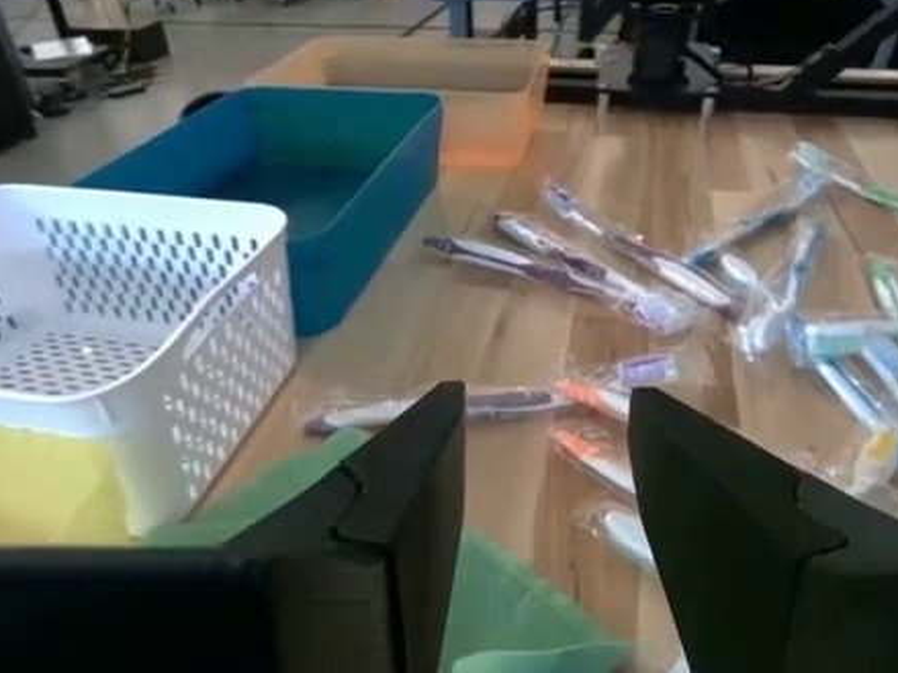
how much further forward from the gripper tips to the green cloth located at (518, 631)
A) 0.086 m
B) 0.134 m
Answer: A
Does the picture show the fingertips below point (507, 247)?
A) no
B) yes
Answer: B
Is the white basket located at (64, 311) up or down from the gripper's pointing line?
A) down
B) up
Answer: A
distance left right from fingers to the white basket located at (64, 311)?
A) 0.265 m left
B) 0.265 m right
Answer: A
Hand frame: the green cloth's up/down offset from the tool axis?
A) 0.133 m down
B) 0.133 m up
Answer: A
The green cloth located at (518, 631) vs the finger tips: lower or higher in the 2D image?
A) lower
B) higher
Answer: A
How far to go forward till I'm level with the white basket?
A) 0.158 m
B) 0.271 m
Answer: B
